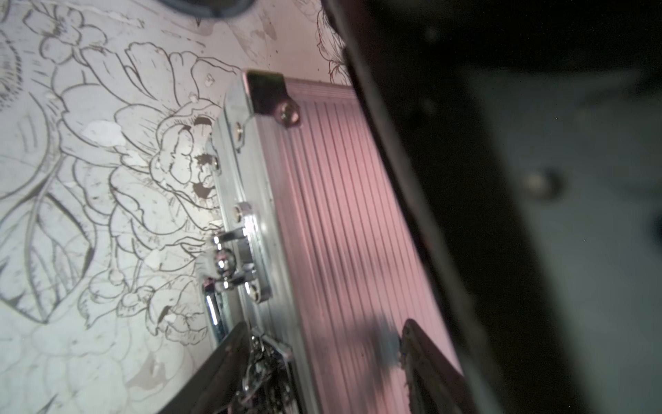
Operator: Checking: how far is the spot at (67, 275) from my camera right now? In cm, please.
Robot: ~8.8 centimetres.
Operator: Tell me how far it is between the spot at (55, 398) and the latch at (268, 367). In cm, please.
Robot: ~7.6 centimetres.
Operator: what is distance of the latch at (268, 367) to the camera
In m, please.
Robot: ~0.081 metres.
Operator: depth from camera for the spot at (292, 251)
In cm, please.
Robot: ~7.2 centimetres.
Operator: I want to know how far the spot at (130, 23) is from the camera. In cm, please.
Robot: ~11.2 centimetres.
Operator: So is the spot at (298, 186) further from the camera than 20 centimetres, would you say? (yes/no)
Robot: No.
